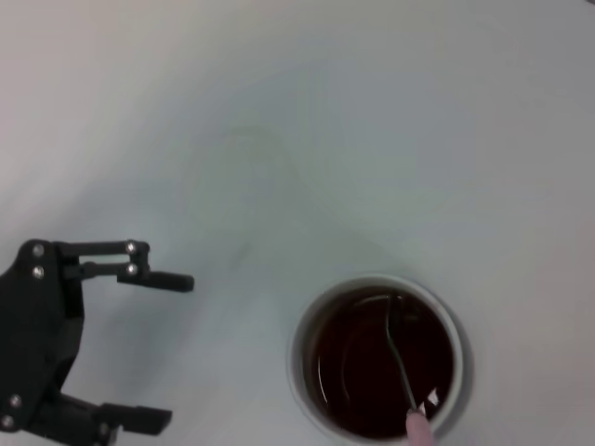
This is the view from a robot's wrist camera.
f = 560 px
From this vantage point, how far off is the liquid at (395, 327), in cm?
The depth is 32.4 cm.
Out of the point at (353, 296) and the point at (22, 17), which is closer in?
Going with the point at (353, 296).
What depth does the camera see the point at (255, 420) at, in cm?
The depth is 34.0 cm.
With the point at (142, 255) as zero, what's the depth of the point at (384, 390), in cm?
My estimate is 7.4 cm.
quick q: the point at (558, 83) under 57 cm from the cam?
Yes.
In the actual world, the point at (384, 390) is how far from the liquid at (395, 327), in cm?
I'd say 3.6 cm.
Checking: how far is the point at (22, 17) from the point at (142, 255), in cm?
Roughly 34.5 cm.
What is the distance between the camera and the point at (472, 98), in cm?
36.6 cm.
